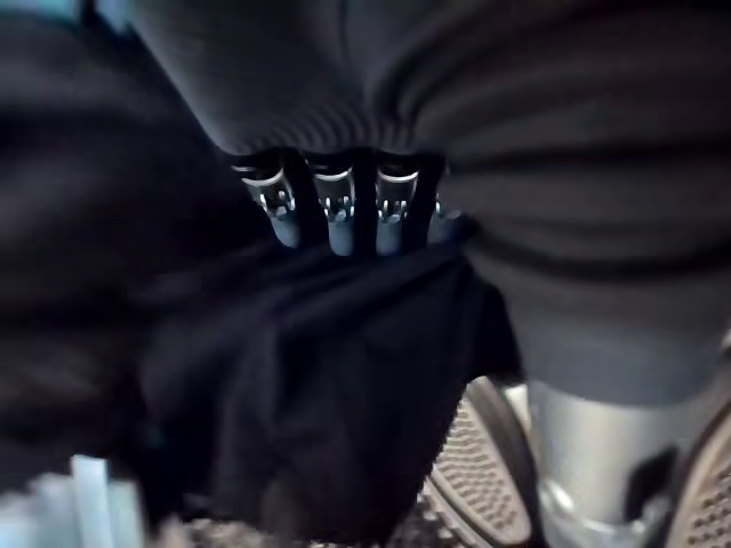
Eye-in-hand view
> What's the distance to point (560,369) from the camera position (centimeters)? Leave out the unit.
7.8
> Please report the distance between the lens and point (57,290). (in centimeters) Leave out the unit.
10.2
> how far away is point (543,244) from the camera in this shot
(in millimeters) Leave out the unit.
68
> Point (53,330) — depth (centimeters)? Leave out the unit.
10.3
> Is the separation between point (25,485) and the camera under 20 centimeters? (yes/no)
yes
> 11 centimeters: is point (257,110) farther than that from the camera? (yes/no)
no
